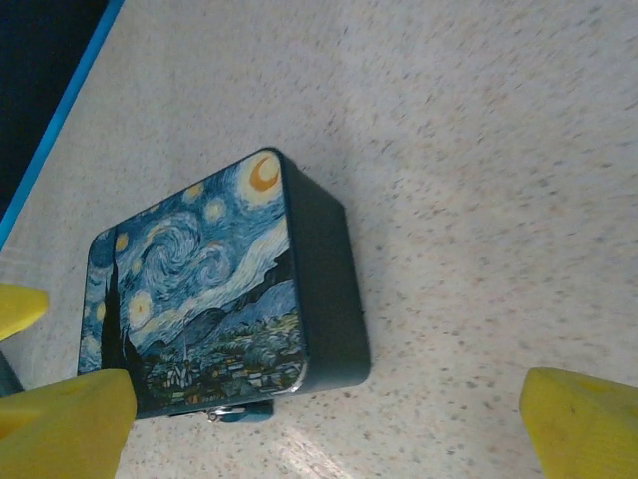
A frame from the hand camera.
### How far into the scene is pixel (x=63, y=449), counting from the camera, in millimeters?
72

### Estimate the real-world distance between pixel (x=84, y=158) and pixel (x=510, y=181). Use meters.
0.500

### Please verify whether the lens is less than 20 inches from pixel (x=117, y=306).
yes

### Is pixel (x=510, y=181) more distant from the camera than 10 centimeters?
yes

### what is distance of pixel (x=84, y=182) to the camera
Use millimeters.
477

